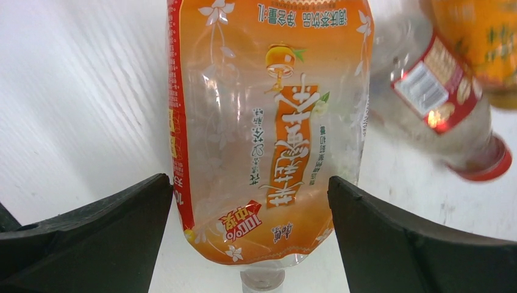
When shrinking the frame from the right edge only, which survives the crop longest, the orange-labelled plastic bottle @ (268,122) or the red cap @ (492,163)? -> the orange-labelled plastic bottle
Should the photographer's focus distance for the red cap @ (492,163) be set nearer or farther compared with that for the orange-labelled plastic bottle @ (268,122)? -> farther
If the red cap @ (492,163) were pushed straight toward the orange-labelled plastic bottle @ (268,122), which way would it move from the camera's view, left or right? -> left
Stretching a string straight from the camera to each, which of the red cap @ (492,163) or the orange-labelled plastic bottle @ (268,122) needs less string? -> the orange-labelled plastic bottle
